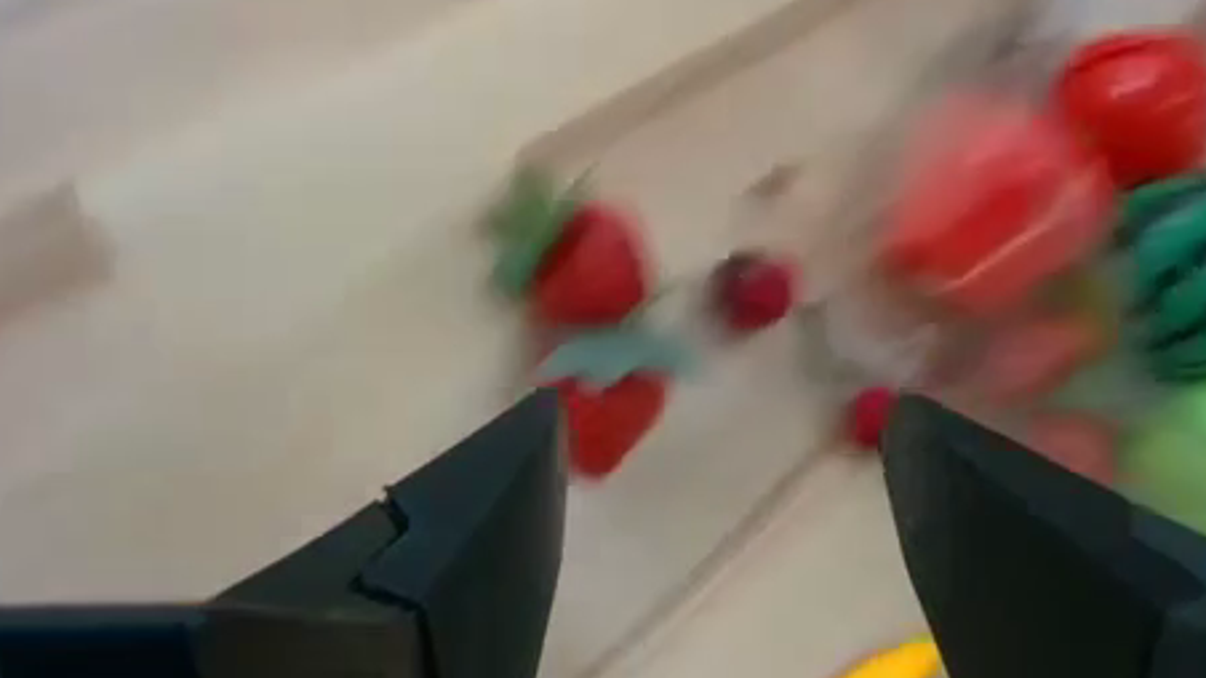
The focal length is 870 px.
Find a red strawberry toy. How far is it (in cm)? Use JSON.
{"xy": [569, 260], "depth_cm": 21.0}
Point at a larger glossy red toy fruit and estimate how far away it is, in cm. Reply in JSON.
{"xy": [1137, 92], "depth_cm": 26.2}
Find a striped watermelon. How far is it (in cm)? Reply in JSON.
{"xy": [1204, 254], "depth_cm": 24.3}
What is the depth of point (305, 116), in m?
0.22
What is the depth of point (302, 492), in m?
0.20
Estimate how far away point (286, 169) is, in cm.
21.8
